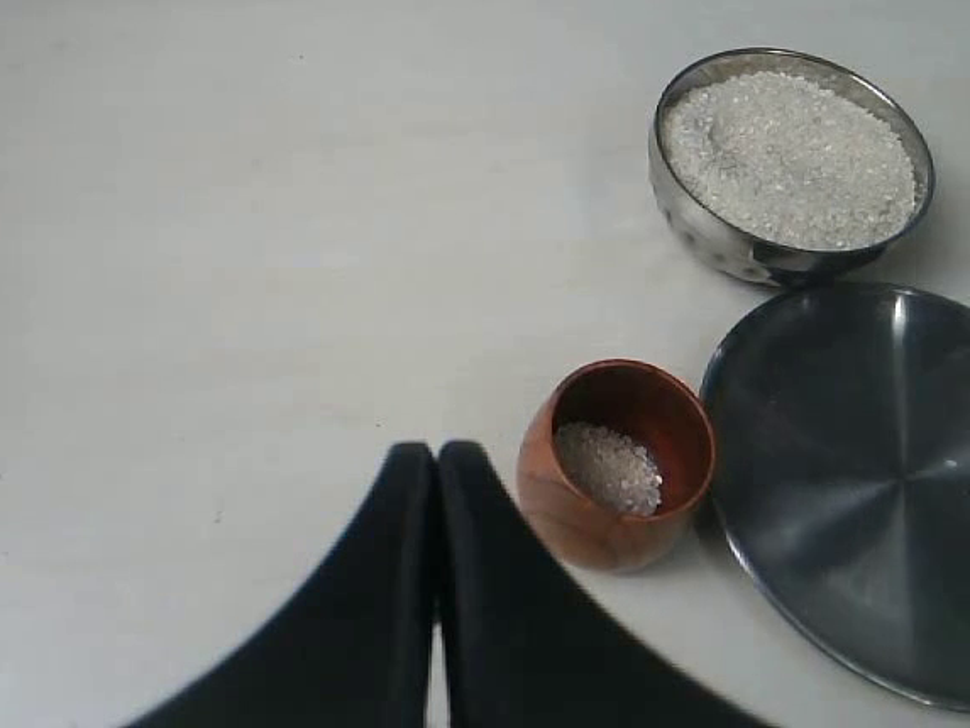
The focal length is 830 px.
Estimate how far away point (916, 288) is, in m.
0.438
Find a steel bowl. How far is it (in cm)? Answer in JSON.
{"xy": [716, 241], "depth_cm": 40.9}
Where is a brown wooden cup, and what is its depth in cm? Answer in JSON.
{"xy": [633, 398], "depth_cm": 35.6}
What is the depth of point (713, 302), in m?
0.450
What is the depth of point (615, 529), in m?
0.308
